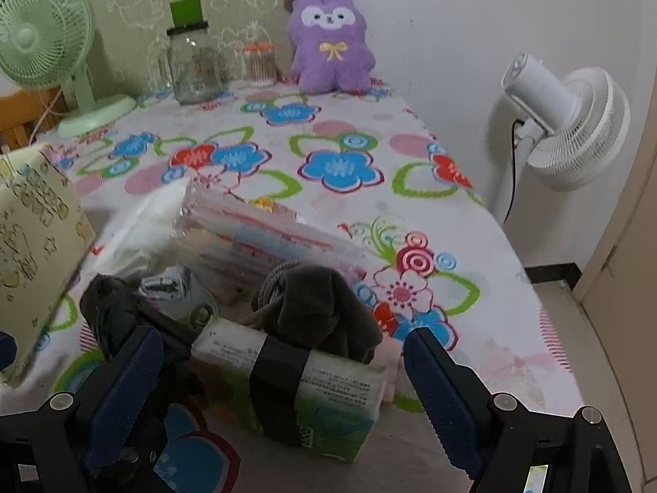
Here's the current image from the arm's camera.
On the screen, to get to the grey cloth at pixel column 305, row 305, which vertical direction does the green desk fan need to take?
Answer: Down
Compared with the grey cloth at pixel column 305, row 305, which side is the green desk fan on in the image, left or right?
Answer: Left
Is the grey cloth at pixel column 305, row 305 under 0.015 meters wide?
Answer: No
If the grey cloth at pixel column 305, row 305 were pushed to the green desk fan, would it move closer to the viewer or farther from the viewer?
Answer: Farther
